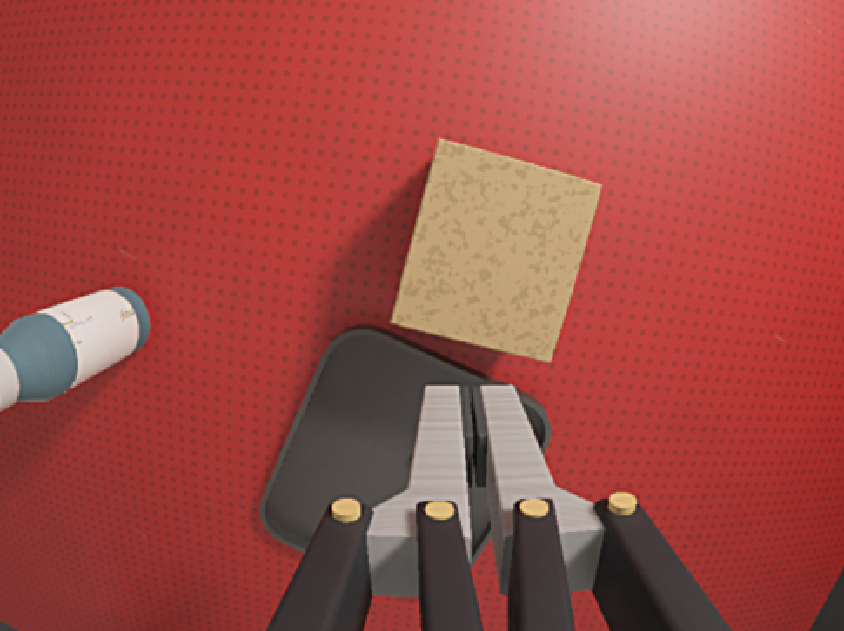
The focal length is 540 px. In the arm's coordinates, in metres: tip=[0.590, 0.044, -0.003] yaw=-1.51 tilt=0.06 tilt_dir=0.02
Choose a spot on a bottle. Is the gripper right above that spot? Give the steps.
Bottle: at (54, 350)
Where the gripper would land: (457, 324)
Gap right in the image ≈ -0.191 m
Gap up in the image ≈ -0.012 m
Image right, in the arm's axes = (cos(yaw), sin(yaw)) = (cos(-1.51), sin(-1.51)) = (0.061, -0.998)
Image up, in the arm's axes = (-sin(yaw), cos(yaw)) = (0.998, 0.061)
Move = gap right × image right + gap up × image up = -0.191 × (0.061, -0.998) + (-0.012) × (0.998, 0.061) = (-0.024, 0.190) m
New position = tip + move = (0.590, 0.044) + (-0.024, 0.190) = (0.566, 0.234) m
Distance to move = √((-0.024)² + 0.190²) = 0.192 m
Lined up (within 0.02 m)? 0.192 ≥ 0.02, so no
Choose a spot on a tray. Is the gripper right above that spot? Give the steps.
Tray: at (369, 431)
Where the gripper would land: (457, 324)
Gap right in the image ≈ -0.049 m
Gap up in the image ≈ -0.084 m
Image right, in the arm's axes = (cos(yaw), sin(yaw)) = (cos(-1.51), sin(-1.51)) = (0.061, -0.998)
Image up, in the arm's axes = (-sin(yaw), cos(yaw)) = (0.998, 0.061)
Move = gap right × image right + gap up × image up = -0.049 × (0.061, -0.998) + (-0.084) × (0.998, 0.061) = (-0.087, 0.044) m
New position = tip + move = (0.590, 0.044) + (-0.087, 0.044) = (0.503, 0.088) m
Distance to move = √((-0.087)² + 0.044²) = 0.097 m
Lined up (within 0.02 m)? 0.097 ≥ 0.02, so no
